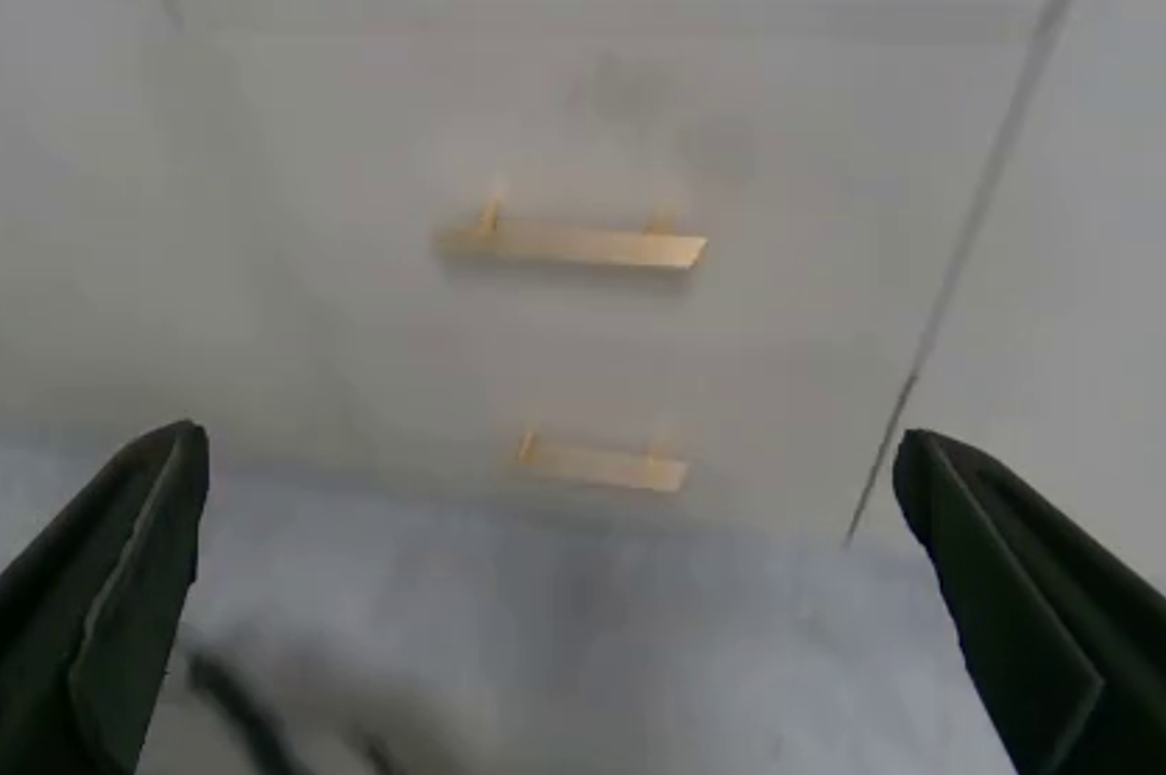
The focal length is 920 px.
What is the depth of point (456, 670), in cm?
82.3
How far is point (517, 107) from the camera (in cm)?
46.7
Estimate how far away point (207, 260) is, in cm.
63.7
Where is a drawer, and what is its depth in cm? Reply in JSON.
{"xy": [760, 104], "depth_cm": 43.4}
